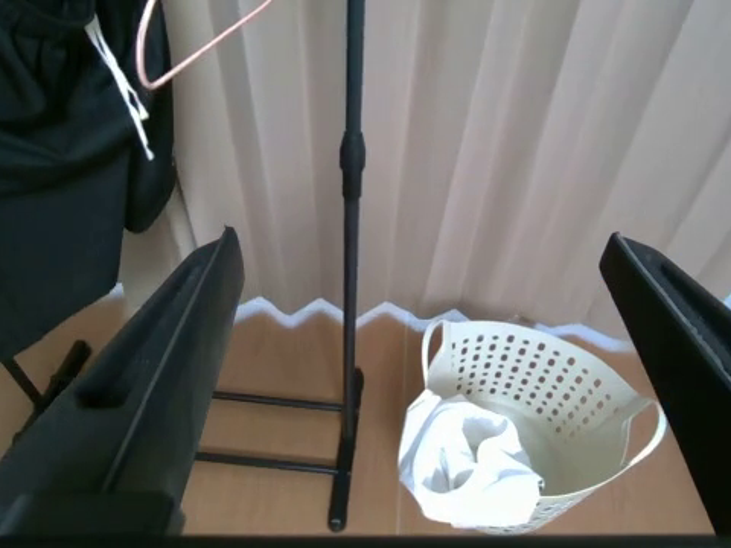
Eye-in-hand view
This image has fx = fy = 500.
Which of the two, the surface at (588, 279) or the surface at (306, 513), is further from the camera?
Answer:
surface at (588, 279)
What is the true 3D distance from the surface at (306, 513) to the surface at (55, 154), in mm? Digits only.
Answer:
867
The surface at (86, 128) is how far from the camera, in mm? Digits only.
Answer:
633
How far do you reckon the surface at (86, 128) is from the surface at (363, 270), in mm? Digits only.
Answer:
828
